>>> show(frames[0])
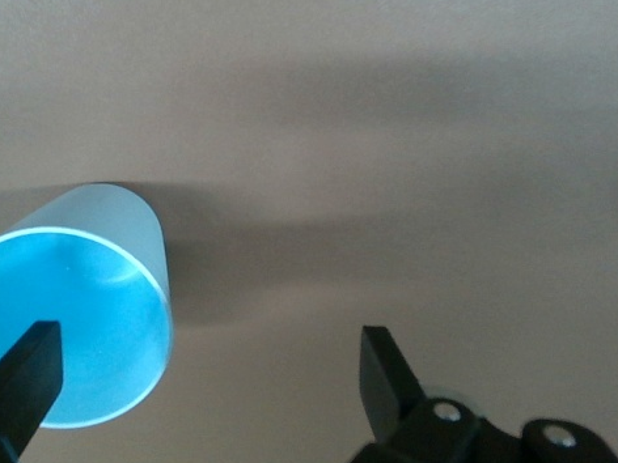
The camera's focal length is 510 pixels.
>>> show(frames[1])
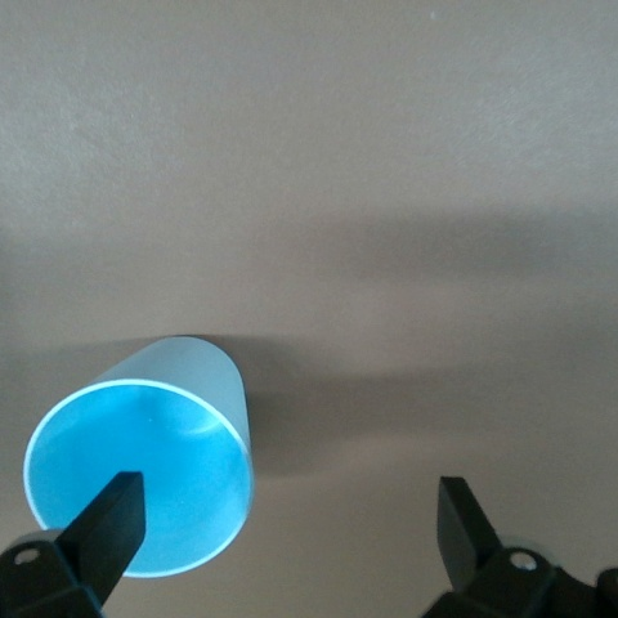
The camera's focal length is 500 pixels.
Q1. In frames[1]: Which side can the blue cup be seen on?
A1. Left

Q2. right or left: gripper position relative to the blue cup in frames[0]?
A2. Right

